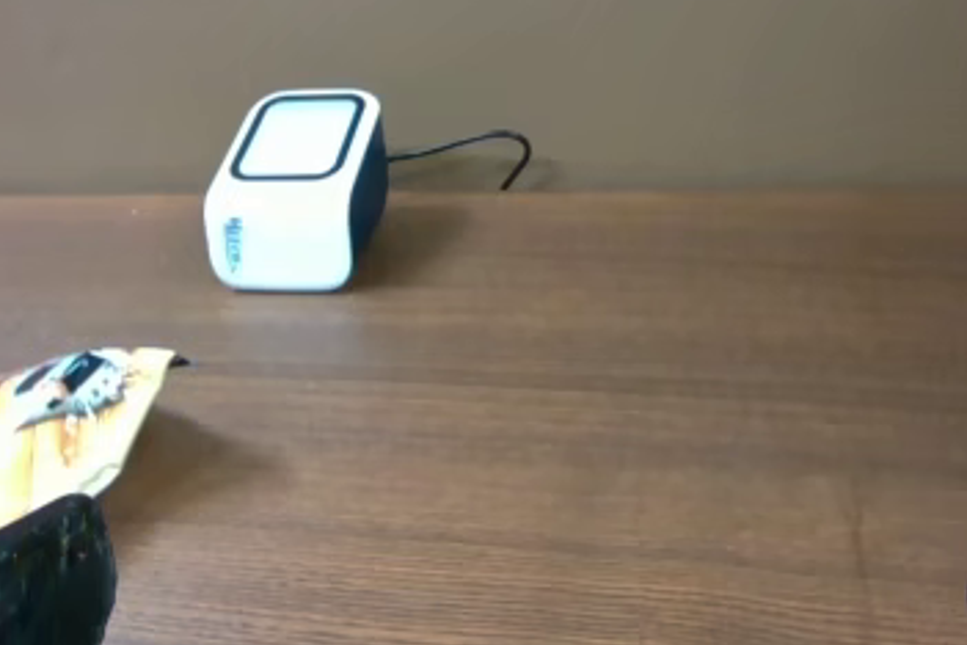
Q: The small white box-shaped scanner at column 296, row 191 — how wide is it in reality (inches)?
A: 4.1 in
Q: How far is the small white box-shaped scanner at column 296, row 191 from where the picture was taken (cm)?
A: 51.3 cm
